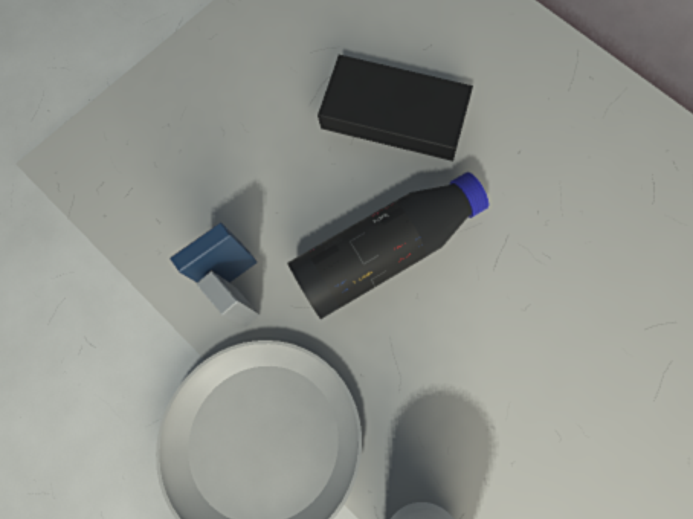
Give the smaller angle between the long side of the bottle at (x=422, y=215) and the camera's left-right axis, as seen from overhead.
30 deg.
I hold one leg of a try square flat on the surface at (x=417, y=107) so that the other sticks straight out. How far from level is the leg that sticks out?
90 deg.
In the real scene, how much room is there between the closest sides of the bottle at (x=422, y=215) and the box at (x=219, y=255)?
0.03 metres.
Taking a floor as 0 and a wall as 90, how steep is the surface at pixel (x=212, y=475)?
0 deg.
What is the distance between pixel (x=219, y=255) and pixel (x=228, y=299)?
0.03 metres.
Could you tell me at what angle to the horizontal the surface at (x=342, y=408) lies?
36 deg.
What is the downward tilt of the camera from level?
74 deg.
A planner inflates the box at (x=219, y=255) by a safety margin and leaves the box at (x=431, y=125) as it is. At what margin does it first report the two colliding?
0.11 metres.
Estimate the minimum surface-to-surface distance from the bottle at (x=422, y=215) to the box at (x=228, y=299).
0.04 metres.
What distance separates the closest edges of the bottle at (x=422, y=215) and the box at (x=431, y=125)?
0.02 metres.
